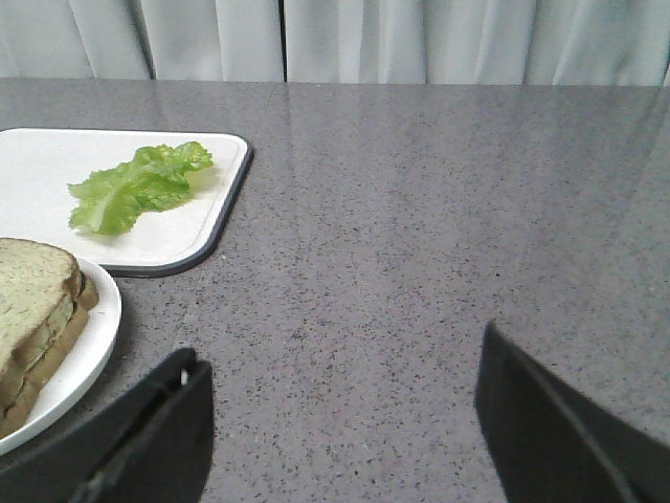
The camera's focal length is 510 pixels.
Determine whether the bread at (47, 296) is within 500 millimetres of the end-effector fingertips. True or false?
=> true
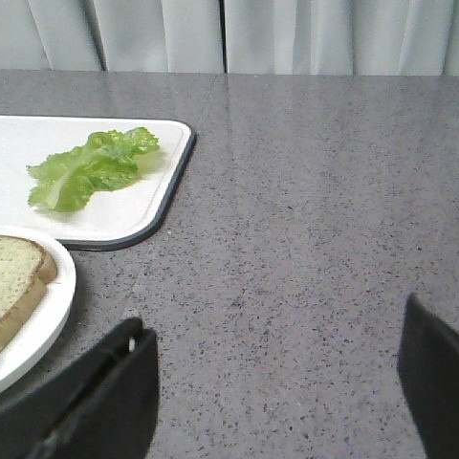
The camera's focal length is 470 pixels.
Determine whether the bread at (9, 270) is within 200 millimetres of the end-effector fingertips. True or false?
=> false
